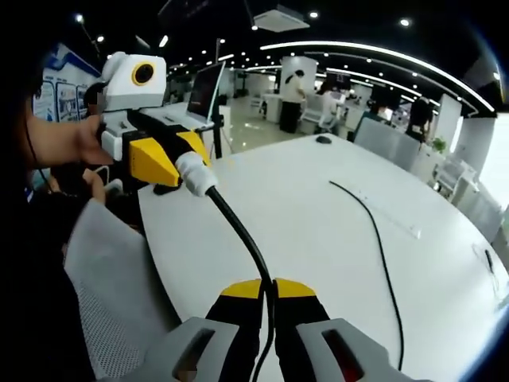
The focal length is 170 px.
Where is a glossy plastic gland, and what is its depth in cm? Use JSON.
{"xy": [195, 174], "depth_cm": 9.9}
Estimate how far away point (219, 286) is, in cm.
26.3
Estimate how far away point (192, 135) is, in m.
0.13
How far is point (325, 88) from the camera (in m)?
2.77
